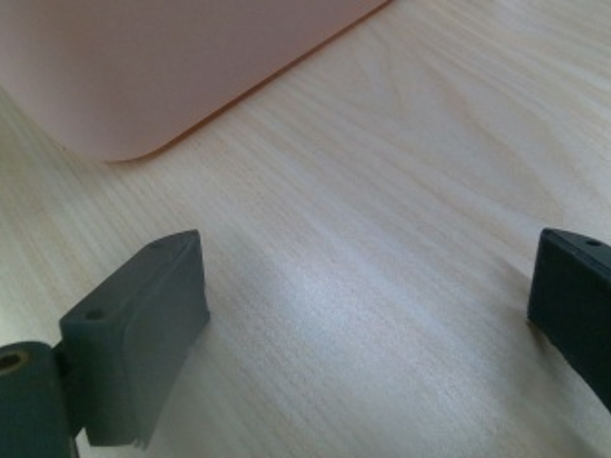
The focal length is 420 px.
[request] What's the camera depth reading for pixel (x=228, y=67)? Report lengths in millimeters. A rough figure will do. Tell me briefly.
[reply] Pixel (x=228, y=67) sits about 124 mm away.
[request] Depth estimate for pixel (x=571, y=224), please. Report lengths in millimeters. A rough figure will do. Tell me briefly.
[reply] Depth: 111 mm.
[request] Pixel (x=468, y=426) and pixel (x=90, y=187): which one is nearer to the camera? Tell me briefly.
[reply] Looks like pixel (x=468, y=426).
